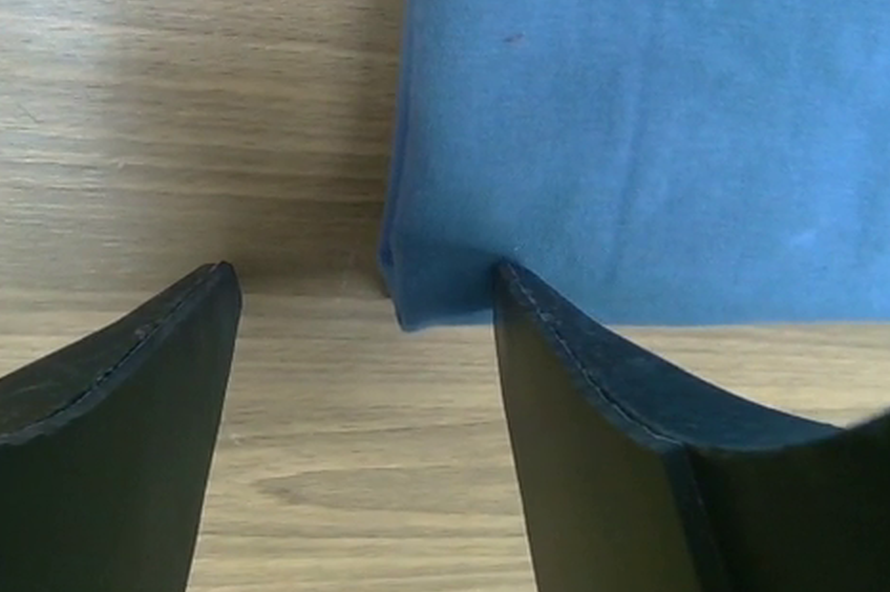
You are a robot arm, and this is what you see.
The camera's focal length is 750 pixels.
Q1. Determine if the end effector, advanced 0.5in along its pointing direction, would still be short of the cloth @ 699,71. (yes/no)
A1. yes

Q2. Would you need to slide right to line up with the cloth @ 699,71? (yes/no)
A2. yes

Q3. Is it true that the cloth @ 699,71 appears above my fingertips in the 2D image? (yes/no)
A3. yes

